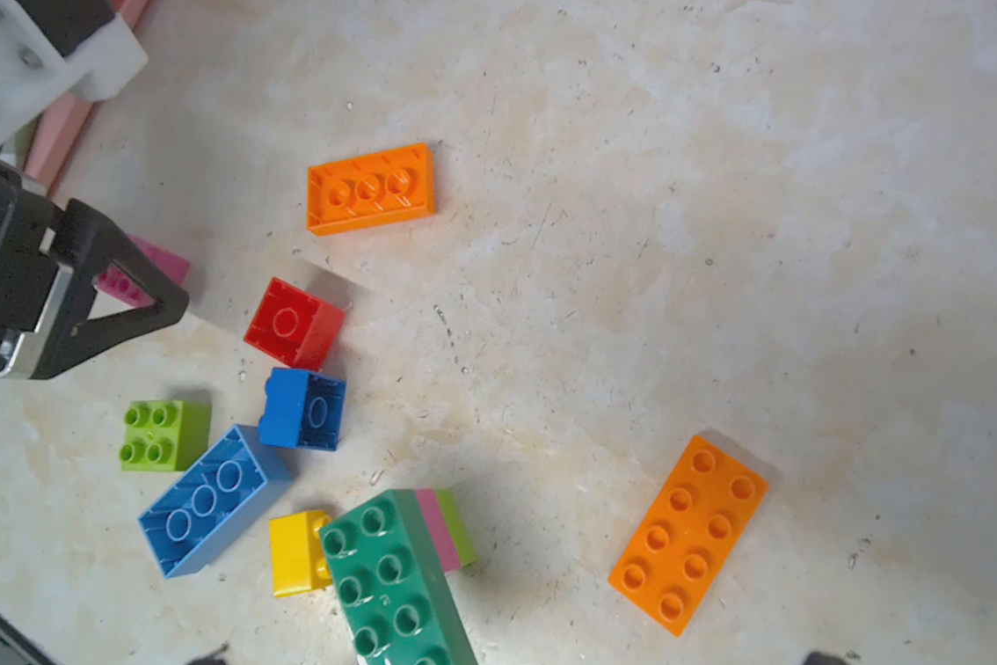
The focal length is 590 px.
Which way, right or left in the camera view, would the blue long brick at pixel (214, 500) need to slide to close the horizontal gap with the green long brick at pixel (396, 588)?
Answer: Right
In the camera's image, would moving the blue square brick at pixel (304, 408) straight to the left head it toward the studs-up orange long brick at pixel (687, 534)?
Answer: No
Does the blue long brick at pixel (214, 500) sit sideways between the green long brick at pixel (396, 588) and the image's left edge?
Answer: Yes
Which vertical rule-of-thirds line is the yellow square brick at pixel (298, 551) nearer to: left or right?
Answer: Left
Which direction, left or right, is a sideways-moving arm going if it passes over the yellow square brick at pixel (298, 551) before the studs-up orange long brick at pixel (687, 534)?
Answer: Right
